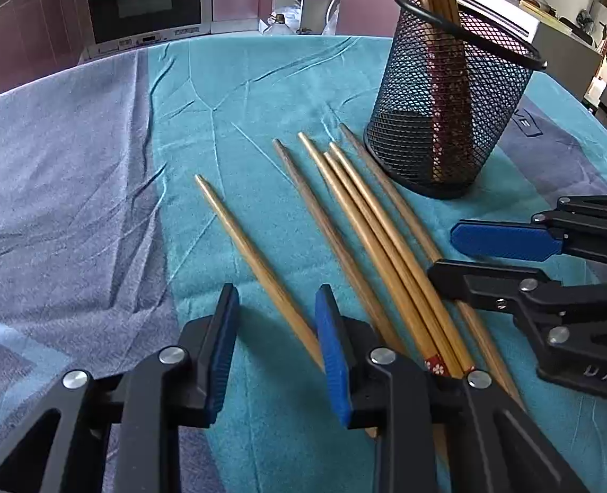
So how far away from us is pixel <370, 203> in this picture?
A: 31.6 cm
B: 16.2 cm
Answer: B
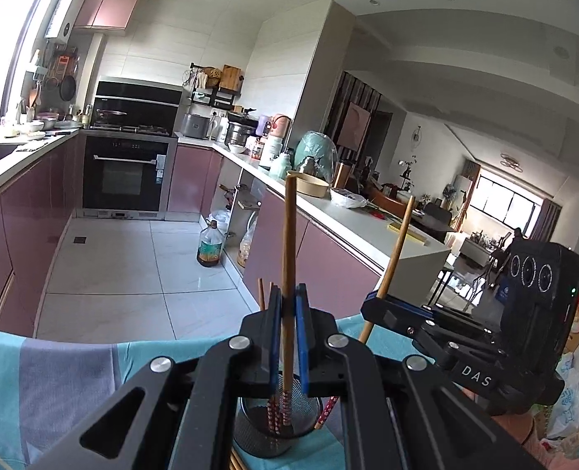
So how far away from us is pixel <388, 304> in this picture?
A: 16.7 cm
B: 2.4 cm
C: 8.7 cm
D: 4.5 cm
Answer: A
